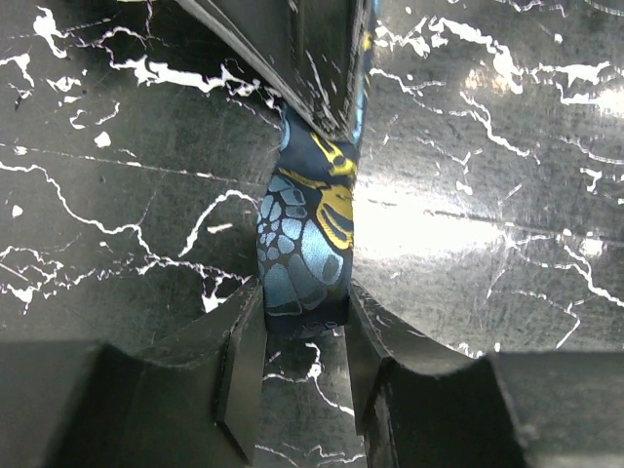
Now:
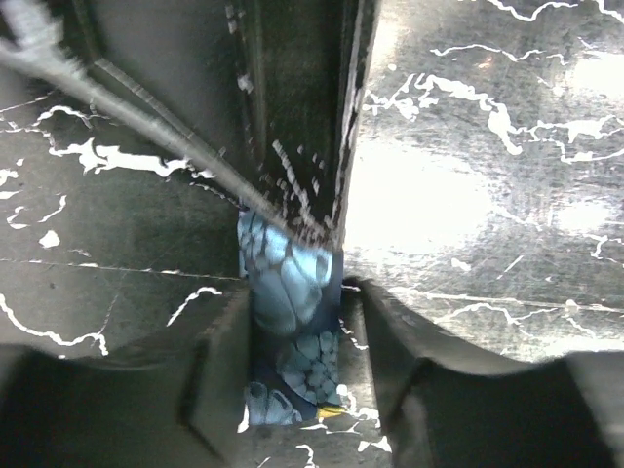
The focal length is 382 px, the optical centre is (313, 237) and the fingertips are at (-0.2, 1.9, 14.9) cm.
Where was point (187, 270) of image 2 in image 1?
[219, 174]
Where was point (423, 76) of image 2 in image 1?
[435, 19]
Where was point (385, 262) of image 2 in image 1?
[395, 181]
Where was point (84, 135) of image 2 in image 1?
[140, 52]
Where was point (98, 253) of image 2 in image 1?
[143, 154]
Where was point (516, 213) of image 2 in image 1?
[517, 145]
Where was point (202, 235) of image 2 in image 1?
[234, 145]
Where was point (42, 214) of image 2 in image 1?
[98, 118]
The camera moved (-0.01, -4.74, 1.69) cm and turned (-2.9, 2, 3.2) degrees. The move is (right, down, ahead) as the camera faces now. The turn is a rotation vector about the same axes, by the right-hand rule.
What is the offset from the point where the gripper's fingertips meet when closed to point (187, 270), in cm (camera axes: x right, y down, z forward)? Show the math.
In image 1: (219, 174)
Lens distortion: small
Corrected for the turn = (219, 174) rotated by (2.9, -2, -3.2) degrees = (200, 159)
Parallax in y = 159 - 270 = -111 px
Pixels from centre = 159 - 237 = -78 px
Depth = (focal length × move down - pixels from centre × move ahead) / parallax = (382 × (-4.74) - (-78) × 1.69) / (-111) = (-1810.68 - (-131.82)) / (-111) = -1678.86 / (-111) = 15.1 cm
Right of the camera = (x - centre x) × depth / focal length = (187 - 313) × 15.1 / 382 = -5.0 cm
Down from the camera = (y - centre y) × depth / focal length = (270 - 237) × 15.1 / 382 = 1.3 cm
From the fingertips = (right, down, depth) - fingertips = (-5.0, 1.3, 15.1) - (-0.2, 1.9, 14.9) = (-4.8, -0.6, 0.2) cm
Between the fingers? maybe
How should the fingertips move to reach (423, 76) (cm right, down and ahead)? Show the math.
In image 1: (435, 19)
Lens distortion: small
Corrected for the turn = (435, 19) rotated by (2.9, -2, -3.2) degrees = (411, -11)
Parallax in y = -11 - 76 = -87 px
Pixels from centre = -11 - 237 = -248 px
Depth = (focal length × move down - pixels from centre × move ahead) / parallax = (382 × (-4.74) - (-248) × 1.69) / (-87) = (-1810.68 - (-419.12)) / (-87) = -1391.56 / (-87) = 16.0 cm
Right of the camera = (x - centre x) × depth / focal length = (423 - 313) × 16.0 / 382 = 4.6 cm
Down from the camera = (y - centre y) × depth / focal length = (76 - 237) × 16.0 / 382 = -6.7 cm
From the fingertips = (right, down, depth) - fingertips = (4.6, -6.7, 16.0) - (-0.2, 1.9, 14.9) = (4.8, -8.6, 1.1) cm
Between the fingers? no
